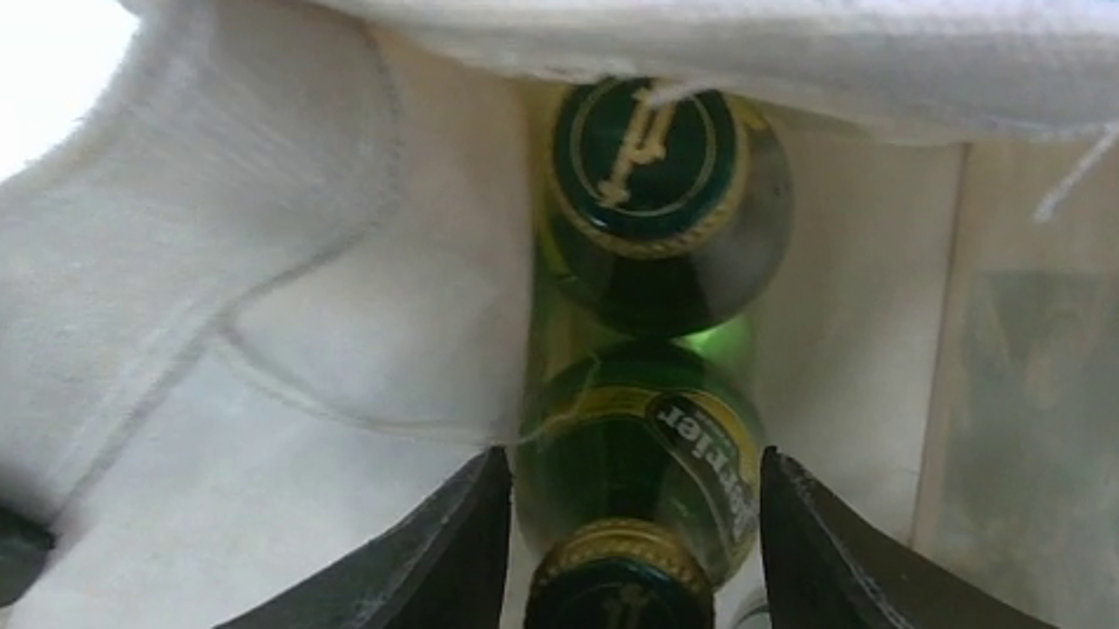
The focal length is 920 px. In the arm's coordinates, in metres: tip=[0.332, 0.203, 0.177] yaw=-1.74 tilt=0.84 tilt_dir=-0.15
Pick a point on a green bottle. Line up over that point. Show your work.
Green bottle: pixel (639, 451)
Spot straight below the gripper: (636, 451)
Offset right in the picture ≈ 0.000 m
Offset up in the picture ≈ 0.000 m
Picture right, in the arm's axes = (cos(yaw), sin(yaw)) = (cos(-1.74), sin(-1.74)) = (-0.168, -0.986)
Picture up, in the arm's axes = (-sin(yaw), cos(yaw)) = (0.986, -0.168)
Move = offset right × picture right + offset up × picture up = 0.000 × (-0.168, -0.986) + 0.000 × (0.986, -0.168) = (0.000, 0.000) m
Goal = tip + move = (0.332, 0.203) + (0.000, 0.000) = (0.332, 0.203) m
Length of the move = √(0.000² + 0.000²) = 0.000 m
Lined up already (within 0.02 m)? 0.000 < 0.02, so yes
